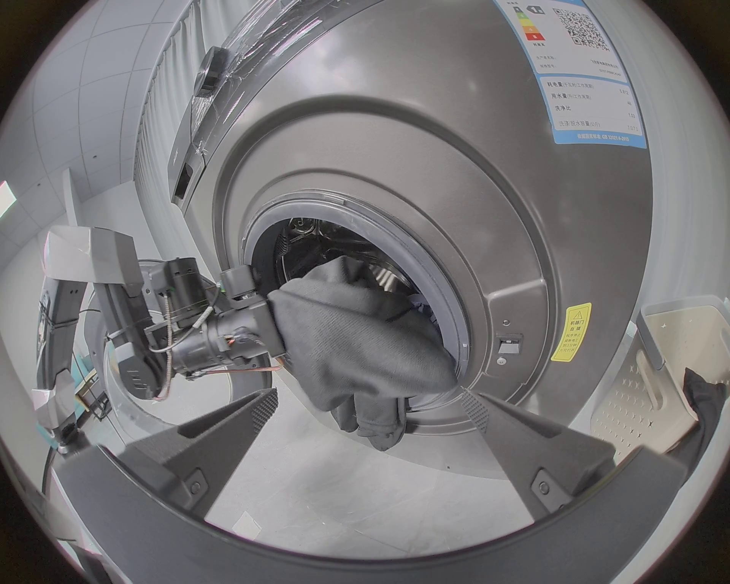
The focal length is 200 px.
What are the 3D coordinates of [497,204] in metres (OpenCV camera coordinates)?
(0.076, -0.050, 0.095)

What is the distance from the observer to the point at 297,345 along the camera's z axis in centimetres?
15.6

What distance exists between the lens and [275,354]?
161 millimetres

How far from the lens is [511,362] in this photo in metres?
0.14

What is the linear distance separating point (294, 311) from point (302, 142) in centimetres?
13.8

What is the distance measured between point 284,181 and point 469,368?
0.25 m

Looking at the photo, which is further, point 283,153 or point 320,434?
point 320,434

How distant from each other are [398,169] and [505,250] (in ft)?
0.28

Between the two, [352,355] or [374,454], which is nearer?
[352,355]

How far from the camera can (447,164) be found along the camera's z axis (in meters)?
0.10

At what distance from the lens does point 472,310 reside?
0.14 meters

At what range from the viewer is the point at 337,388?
0.511 ft

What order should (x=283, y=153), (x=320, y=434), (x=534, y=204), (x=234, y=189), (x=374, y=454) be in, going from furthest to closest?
(x=320, y=434) → (x=374, y=454) → (x=234, y=189) → (x=283, y=153) → (x=534, y=204)

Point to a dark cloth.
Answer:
(704, 402)

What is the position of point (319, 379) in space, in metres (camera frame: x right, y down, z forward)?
(-0.038, 0.071, 0.150)

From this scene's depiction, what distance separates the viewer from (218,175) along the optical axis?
0.18 metres

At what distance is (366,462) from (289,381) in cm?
32.3

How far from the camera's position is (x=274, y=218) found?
181 millimetres
